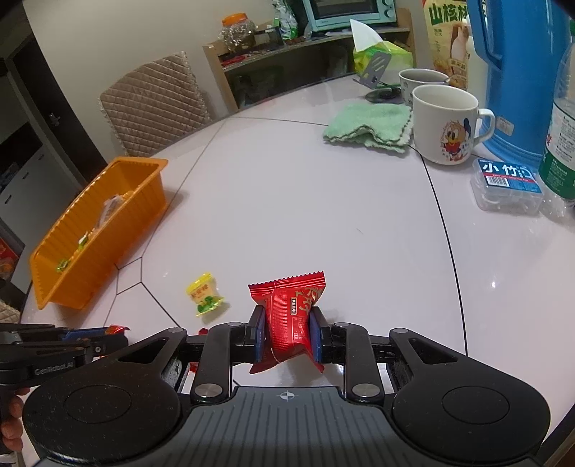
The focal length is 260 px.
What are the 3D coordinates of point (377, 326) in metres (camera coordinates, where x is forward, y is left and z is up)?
(0.197, -0.071, -0.062)

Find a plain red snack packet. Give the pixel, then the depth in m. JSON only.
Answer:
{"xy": [289, 316], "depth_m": 0.130}

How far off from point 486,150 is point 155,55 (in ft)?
4.452

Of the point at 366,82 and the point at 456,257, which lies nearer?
the point at 456,257

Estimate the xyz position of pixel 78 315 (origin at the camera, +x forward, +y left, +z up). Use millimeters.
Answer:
(291, 301, -98)

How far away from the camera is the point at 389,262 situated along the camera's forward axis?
0.750ft

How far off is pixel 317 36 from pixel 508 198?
41.19 inches

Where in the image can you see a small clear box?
[507, 187]

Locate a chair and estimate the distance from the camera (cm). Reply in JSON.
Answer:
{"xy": [155, 104], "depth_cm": 92.1}

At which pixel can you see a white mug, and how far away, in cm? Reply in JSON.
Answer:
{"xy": [446, 126], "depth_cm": 23.4}

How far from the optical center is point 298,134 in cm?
41.2

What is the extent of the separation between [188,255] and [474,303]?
11.83 inches

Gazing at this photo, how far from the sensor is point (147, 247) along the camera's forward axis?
0.334 m

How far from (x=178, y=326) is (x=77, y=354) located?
0.113 meters

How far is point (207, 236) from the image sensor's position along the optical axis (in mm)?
312

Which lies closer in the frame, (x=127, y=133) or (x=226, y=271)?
(x=226, y=271)

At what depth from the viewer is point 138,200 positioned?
32.3cm

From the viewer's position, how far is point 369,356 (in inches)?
2.87

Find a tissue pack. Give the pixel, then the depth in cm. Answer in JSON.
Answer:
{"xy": [399, 57], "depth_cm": 40.3}

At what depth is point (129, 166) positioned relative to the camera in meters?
0.399

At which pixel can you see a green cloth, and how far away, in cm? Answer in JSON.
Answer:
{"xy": [370, 126], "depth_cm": 31.5}

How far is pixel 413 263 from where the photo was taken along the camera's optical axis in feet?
0.725

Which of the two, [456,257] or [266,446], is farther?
[456,257]
